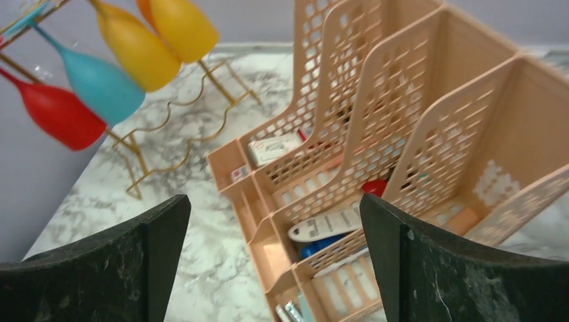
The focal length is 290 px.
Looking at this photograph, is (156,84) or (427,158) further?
(156,84)

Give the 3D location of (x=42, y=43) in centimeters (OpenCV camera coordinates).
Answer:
(-55.8, -27.3, 66.1)

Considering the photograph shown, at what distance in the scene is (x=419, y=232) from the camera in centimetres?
9.0

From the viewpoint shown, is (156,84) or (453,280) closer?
(453,280)

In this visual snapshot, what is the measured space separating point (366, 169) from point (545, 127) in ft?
0.685

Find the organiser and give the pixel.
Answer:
[323, 174]

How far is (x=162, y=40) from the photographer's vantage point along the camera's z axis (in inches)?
18.32

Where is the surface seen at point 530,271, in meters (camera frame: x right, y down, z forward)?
(0.039, 0.017, 0.046)

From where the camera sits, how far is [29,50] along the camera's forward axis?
644 millimetres

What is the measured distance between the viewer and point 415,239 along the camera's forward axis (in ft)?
0.287

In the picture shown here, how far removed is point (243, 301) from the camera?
0.460m

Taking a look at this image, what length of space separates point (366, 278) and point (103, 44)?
85.3 cm

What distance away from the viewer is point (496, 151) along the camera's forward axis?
0.296m

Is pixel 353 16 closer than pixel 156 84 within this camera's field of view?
Yes

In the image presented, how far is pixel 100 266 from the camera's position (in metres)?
0.077

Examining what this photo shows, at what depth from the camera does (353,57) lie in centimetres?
34.4

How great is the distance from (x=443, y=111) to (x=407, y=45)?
0.085 meters

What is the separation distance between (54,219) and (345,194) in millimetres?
699
